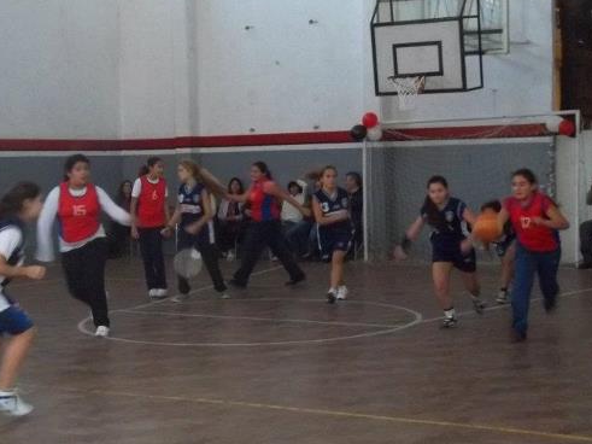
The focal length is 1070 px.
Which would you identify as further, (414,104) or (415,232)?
(414,104)

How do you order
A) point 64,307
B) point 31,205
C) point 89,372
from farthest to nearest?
point 64,307 > point 89,372 > point 31,205

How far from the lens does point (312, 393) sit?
863 cm

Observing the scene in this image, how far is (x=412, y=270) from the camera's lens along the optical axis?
60.9ft

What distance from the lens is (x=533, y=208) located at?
34.4 feet

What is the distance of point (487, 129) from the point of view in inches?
767

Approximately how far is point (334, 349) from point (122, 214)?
2.52 meters

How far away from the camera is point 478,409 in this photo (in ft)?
26.0

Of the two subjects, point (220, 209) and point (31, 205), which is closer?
point (31, 205)

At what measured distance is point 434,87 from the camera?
1848 cm

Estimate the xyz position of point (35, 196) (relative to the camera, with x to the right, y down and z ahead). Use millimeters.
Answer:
(-1922, -192, 7930)

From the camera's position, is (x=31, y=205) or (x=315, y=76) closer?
(x=31, y=205)

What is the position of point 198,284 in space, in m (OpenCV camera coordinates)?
(-1.52, 0.97, 16.77)

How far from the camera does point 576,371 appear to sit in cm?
927

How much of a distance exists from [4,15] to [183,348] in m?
11.0

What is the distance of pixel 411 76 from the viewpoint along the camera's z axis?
60.8 feet

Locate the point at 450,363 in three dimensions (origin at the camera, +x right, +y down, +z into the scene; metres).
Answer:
(1.40, 1.28, 9.76)

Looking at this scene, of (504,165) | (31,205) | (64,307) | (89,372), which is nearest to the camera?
(31,205)

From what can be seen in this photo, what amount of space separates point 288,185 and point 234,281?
5.37 metres

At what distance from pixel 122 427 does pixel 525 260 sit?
474cm

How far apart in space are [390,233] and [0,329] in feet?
43.1

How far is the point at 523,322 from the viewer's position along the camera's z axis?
1074 centimetres

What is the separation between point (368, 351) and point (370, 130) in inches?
387
